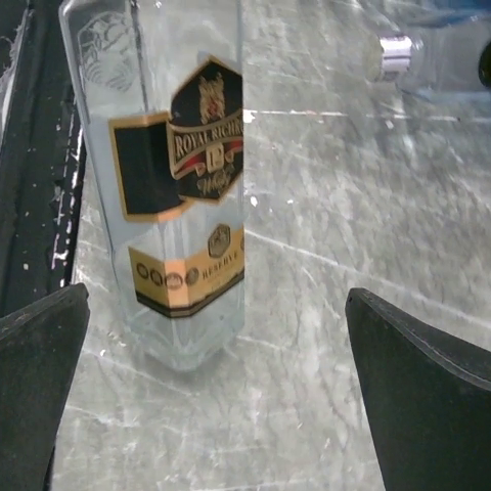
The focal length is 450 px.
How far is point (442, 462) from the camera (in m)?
0.080
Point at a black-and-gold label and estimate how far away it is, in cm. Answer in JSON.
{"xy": [179, 145], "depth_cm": 19.7}
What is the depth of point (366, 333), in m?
0.125
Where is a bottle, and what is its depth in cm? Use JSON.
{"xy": [151, 48], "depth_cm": 17.8}
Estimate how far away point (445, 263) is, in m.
0.345
